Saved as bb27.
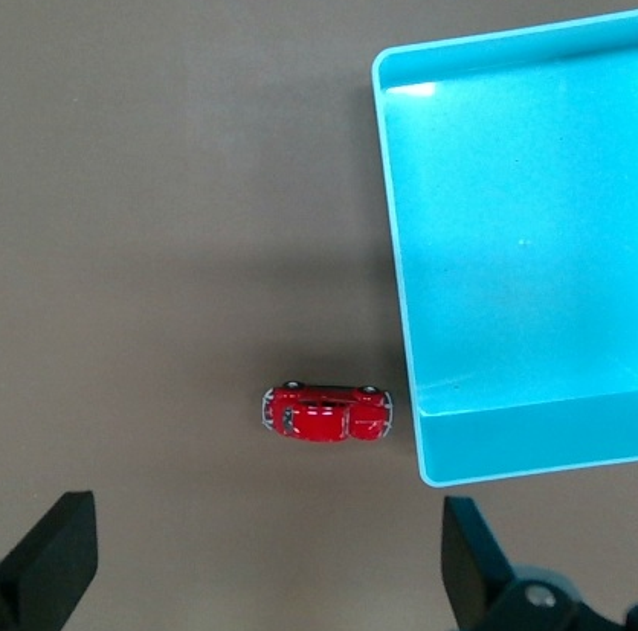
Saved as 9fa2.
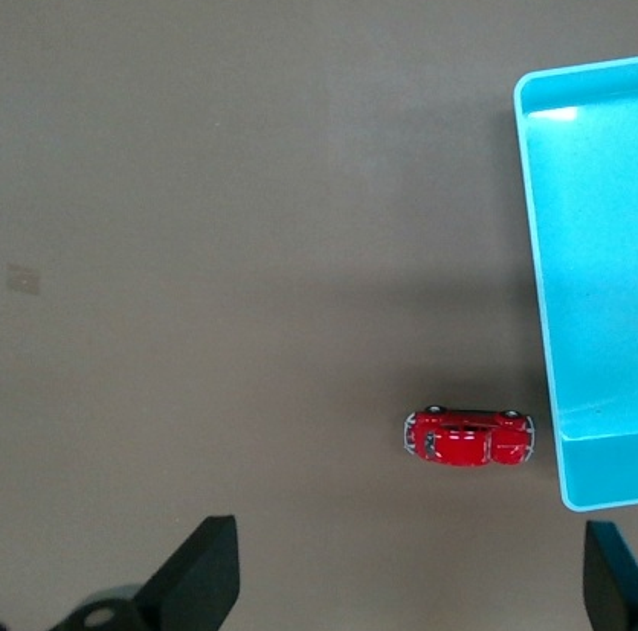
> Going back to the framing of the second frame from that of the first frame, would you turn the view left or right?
left
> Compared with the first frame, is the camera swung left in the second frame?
yes
